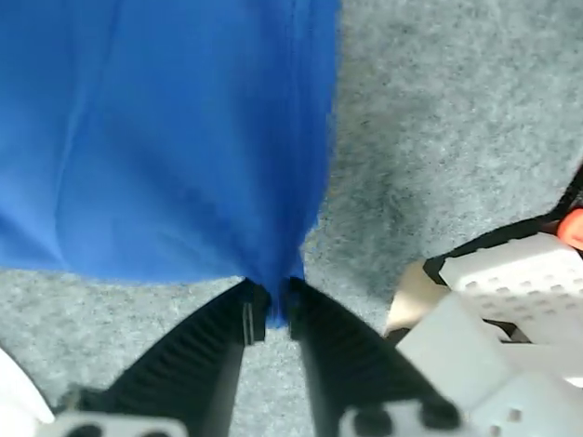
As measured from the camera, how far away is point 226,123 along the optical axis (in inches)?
5.66

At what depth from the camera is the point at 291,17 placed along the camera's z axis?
0.13 metres

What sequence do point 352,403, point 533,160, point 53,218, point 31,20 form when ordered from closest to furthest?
1. point 352,403
2. point 31,20
3. point 53,218
4. point 533,160

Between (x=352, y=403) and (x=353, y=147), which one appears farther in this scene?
(x=353, y=147)

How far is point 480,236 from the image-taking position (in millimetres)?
196

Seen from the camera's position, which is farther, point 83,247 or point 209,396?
point 83,247

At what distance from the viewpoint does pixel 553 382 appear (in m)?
0.14

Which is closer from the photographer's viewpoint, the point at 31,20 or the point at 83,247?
the point at 31,20

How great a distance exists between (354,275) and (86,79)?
0.14m

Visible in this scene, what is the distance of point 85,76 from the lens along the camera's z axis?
0.442ft

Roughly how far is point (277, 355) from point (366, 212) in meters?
0.09

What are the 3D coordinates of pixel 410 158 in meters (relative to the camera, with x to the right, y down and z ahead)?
(0.049, -0.025, 0.174)

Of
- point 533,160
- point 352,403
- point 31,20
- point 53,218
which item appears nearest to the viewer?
point 352,403

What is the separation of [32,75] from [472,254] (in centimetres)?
18.9

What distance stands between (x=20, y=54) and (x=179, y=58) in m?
0.05

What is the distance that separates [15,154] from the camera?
14.2 centimetres

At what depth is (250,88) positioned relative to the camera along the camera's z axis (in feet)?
0.46

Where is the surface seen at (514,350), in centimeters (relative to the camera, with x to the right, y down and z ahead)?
(9.1, 5.4, 17.3)

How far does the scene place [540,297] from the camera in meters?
0.20

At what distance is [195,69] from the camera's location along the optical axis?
0.14 m

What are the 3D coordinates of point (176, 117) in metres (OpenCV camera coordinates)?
(-0.039, -0.034, 0.143)

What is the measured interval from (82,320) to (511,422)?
17.6cm

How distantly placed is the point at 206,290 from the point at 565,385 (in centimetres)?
14.1
